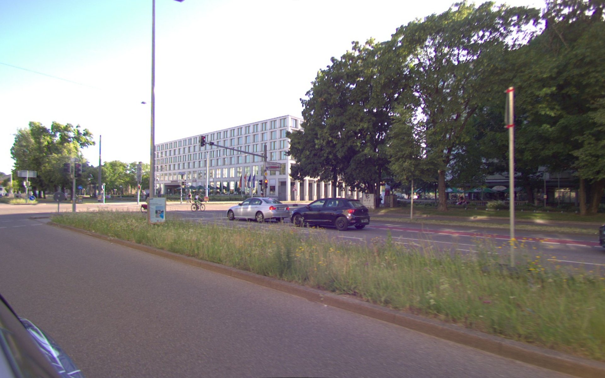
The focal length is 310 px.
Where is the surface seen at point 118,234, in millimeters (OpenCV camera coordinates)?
(-5546, 1410, 9695)

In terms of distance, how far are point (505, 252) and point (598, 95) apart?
16.0m

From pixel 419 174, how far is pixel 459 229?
5.54m

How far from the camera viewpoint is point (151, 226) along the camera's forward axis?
1049cm

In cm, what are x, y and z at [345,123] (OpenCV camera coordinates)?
(372, -492, 2461)

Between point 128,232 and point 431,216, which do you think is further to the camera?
point 431,216

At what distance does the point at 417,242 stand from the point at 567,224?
14.0m

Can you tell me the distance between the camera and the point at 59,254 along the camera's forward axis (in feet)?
24.7

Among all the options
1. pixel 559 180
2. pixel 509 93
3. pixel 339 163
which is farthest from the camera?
pixel 559 180

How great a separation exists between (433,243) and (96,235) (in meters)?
10.7

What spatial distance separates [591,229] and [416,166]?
8833mm

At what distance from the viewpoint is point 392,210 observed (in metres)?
27.3

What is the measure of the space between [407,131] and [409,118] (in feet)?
3.08

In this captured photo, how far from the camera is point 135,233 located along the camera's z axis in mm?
9268

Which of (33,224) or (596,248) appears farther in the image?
(33,224)

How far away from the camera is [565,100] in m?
17.9

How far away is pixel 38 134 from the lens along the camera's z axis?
64152 millimetres

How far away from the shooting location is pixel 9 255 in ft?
24.5

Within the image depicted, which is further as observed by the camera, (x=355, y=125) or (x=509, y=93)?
(x=355, y=125)

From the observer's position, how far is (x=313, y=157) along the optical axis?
2855cm

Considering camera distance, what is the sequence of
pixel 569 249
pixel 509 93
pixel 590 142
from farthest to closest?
1. pixel 590 142
2. pixel 569 249
3. pixel 509 93

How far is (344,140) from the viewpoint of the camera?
25.8 metres

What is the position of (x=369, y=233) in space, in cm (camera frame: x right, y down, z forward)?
(285, 175, 1245)
